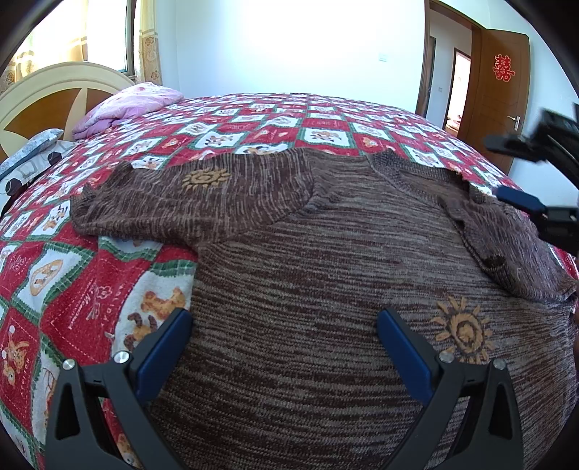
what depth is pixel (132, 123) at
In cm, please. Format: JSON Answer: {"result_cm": 64.8}
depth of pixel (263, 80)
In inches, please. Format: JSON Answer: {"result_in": 64.4}
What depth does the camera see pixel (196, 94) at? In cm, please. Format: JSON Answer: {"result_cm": 169.5}
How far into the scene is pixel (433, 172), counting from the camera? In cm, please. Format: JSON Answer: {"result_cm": 26.4}
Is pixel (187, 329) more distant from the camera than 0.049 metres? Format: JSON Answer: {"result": true}
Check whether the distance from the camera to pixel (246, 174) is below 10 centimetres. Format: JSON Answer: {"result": false}
